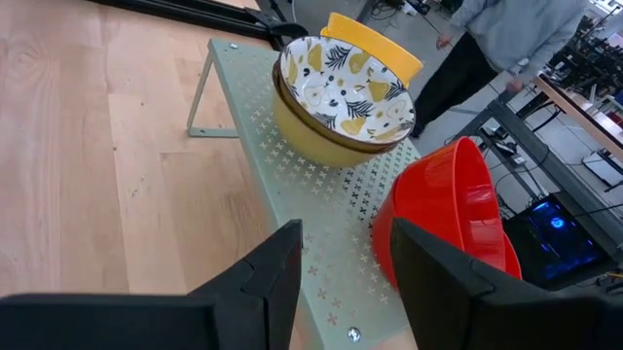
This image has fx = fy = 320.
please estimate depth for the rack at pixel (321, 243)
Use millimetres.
approximately 231 mm
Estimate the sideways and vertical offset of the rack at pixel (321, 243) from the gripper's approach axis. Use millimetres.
5 mm to the left; 71 mm down
